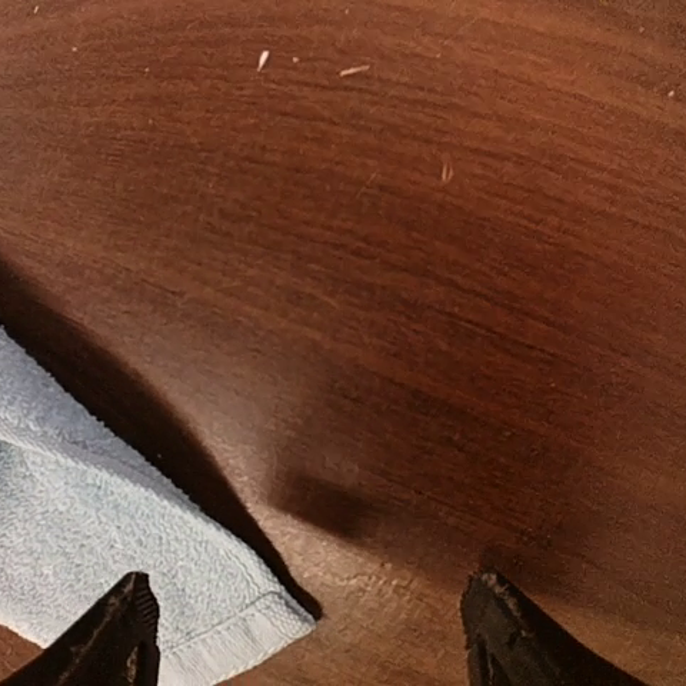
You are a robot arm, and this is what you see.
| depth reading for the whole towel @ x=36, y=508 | 0.137 metres |
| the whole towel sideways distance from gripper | 0.090 metres to the left |
